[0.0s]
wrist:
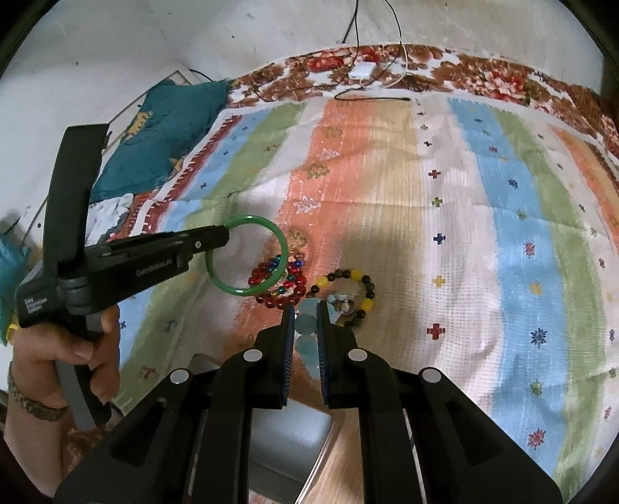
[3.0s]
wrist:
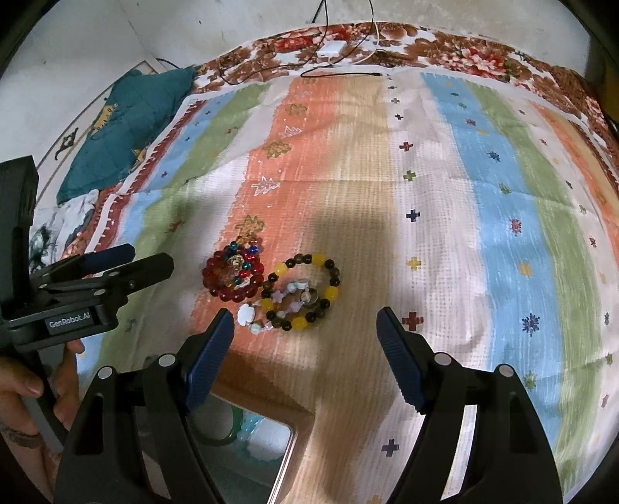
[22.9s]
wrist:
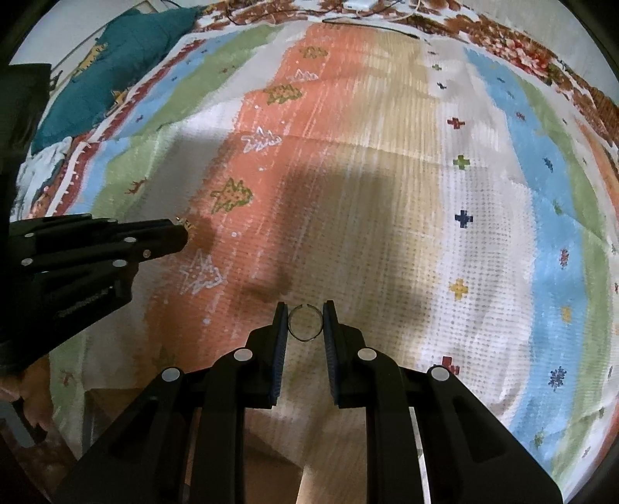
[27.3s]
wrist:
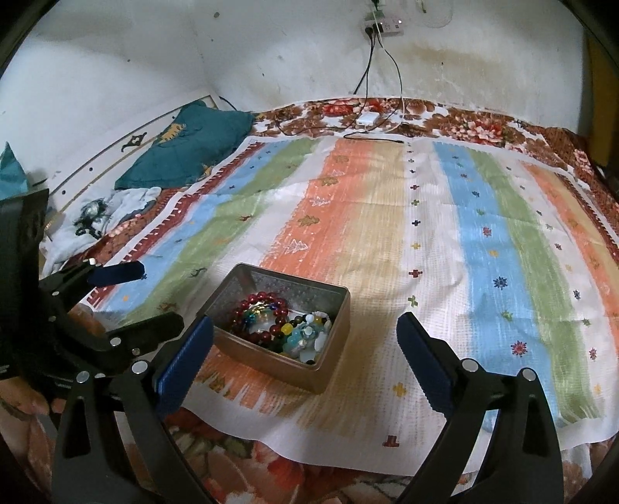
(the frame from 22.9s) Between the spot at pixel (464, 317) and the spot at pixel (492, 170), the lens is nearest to the spot at pixel (464, 317).
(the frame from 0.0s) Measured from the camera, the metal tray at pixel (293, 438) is 0.18 metres away.
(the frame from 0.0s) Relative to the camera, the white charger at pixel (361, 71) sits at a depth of 0.60 metres.
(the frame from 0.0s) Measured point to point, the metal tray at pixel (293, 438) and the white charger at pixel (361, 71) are 0.90 metres apart.
